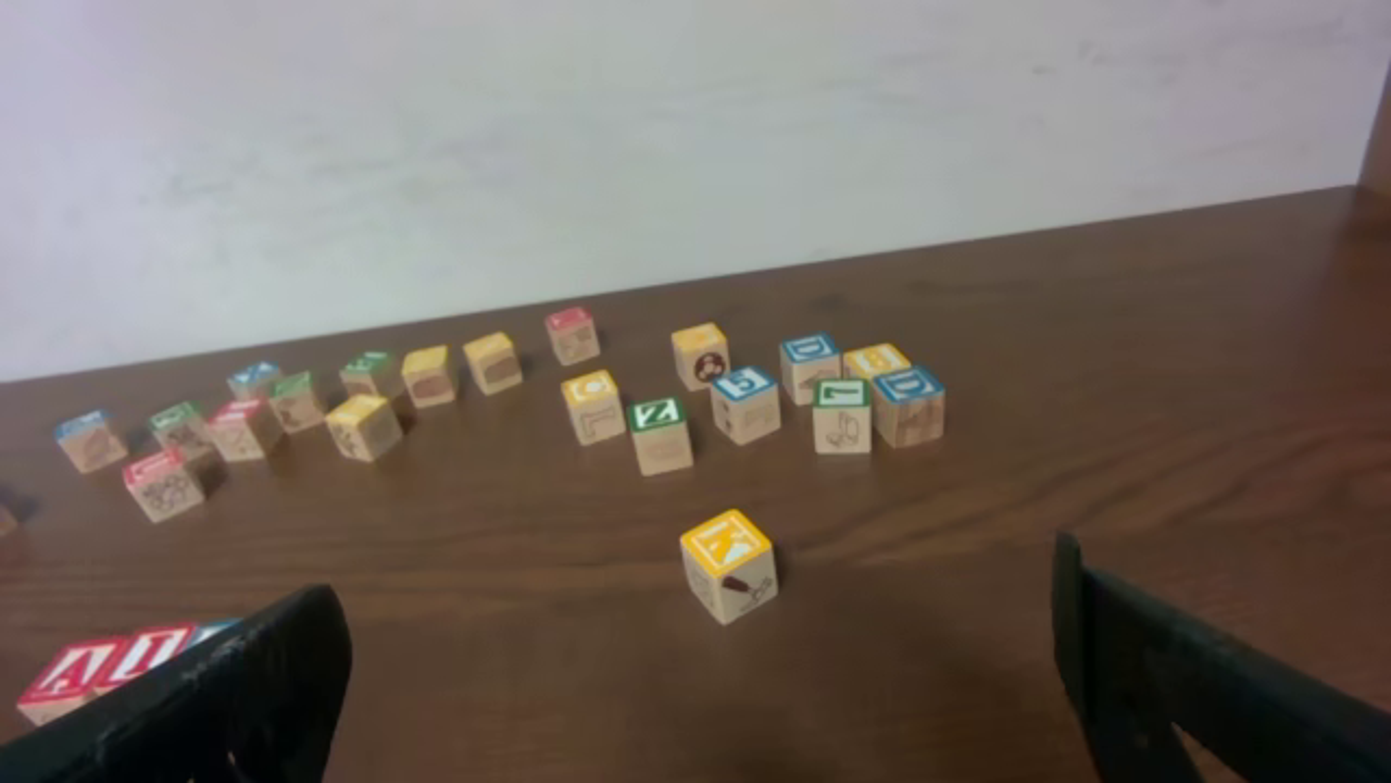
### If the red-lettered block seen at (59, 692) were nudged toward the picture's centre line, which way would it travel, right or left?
Right.

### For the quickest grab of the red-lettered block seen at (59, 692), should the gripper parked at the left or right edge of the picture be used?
Left.

